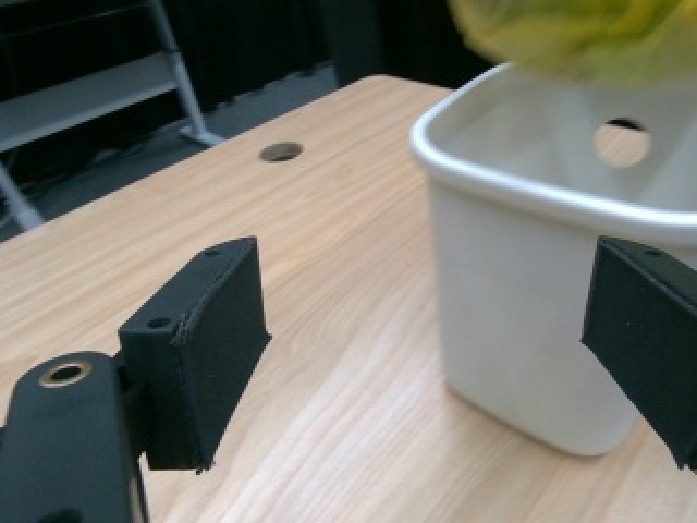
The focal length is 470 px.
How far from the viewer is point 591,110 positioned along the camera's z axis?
238 millimetres

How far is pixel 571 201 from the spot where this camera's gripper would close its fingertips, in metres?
0.070

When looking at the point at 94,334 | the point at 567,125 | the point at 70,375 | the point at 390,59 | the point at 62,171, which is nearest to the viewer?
the point at 70,375

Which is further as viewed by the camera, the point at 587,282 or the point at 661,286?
the point at 587,282

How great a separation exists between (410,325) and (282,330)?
0.088 meters

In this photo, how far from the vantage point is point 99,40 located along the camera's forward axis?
1.943 meters

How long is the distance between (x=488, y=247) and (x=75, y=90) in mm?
2117

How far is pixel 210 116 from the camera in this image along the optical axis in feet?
8.007

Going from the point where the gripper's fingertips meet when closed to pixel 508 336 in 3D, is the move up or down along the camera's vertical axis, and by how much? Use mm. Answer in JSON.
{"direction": "down", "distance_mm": 26}

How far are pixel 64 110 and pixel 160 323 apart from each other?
7.023 feet

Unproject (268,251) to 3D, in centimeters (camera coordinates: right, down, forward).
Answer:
(-6.5, -0.8, 40.4)

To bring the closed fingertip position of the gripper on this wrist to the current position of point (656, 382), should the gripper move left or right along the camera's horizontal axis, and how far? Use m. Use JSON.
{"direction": "right", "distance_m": 0.034}

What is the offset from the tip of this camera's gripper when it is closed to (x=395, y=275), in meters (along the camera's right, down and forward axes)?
(0.017, 0.003, 0.246)

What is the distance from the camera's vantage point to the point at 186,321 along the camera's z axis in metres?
0.074

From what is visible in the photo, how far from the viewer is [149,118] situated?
2275 mm

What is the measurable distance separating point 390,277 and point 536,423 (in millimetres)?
158

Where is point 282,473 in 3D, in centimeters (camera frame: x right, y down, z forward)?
(-3.4, 11.1, 25.0)

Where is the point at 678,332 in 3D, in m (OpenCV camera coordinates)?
(0.053, 0.012, 0.072)

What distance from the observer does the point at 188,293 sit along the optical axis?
82mm

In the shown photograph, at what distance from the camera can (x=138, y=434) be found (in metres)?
0.072

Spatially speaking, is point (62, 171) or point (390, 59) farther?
point (62, 171)

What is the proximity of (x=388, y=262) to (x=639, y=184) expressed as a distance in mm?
185

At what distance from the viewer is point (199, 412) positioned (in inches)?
2.98

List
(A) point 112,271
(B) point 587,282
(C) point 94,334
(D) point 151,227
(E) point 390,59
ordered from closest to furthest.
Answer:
1. (B) point 587,282
2. (C) point 94,334
3. (A) point 112,271
4. (D) point 151,227
5. (E) point 390,59

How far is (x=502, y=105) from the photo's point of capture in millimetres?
236

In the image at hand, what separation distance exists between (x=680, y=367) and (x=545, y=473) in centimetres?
18.6

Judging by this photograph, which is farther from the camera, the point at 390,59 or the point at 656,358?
the point at 390,59
